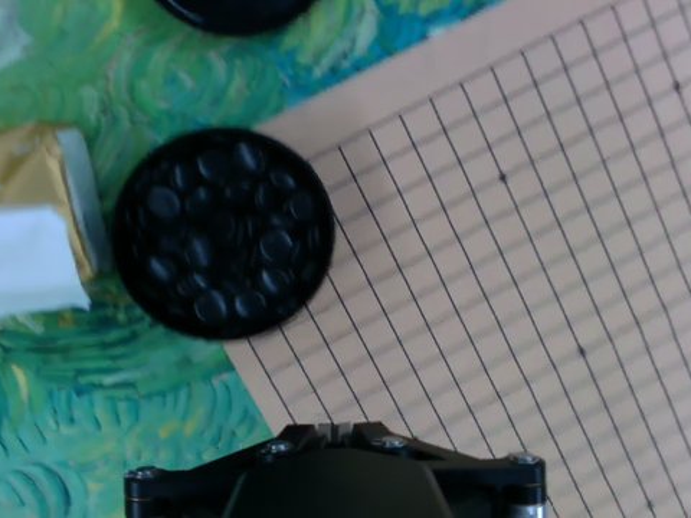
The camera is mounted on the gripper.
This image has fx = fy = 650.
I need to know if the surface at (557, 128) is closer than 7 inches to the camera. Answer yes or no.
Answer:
No.
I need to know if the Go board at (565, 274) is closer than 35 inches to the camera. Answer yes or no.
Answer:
Yes.
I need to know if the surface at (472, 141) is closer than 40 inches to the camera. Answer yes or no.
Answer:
Yes.
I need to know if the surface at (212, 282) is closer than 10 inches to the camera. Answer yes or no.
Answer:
No.
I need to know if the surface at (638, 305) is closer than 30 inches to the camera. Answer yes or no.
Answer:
Yes.
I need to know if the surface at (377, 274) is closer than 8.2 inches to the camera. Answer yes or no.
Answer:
No.
